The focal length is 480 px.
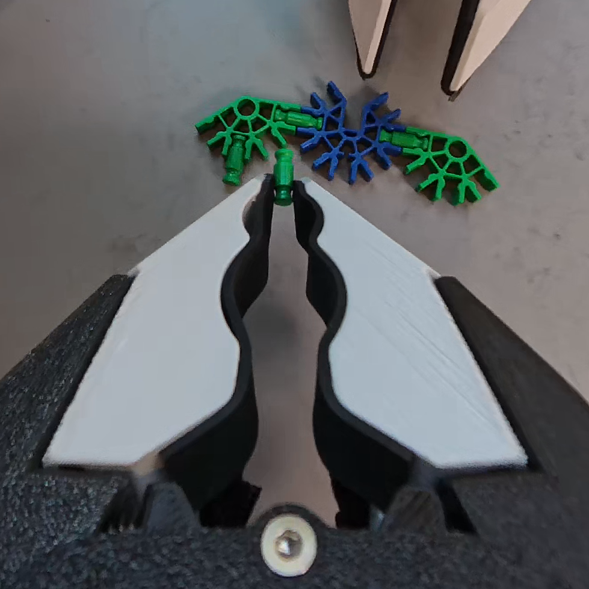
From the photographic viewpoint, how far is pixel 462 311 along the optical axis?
90 mm

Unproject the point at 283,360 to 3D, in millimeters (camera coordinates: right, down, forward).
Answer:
(-3, 21, 168)

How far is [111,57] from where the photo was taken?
171 mm

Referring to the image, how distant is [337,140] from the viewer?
0.17m

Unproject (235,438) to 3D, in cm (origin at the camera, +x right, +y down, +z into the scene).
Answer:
(-0.9, 2.1, 7.4)

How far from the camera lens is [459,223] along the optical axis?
171mm

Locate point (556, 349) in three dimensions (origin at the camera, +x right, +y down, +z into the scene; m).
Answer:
(0.089, 0.017, 0.169)

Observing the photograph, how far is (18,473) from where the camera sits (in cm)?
6.6

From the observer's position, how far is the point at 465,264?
6.69 inches

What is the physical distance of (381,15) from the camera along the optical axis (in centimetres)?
13.0

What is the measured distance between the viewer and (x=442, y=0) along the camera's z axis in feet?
0.57

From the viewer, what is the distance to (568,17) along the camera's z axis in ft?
0.57
